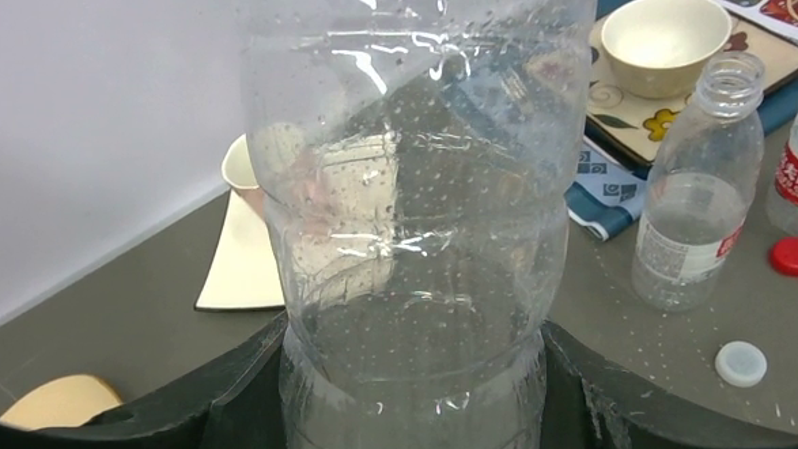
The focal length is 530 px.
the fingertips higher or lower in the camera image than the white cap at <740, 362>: higher
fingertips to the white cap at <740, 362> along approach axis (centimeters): 11
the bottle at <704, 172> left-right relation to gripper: right
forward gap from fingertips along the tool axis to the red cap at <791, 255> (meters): 0.19
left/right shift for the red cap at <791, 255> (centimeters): 31 right
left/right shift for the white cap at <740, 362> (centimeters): 25 right
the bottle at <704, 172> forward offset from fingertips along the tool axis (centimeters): 16
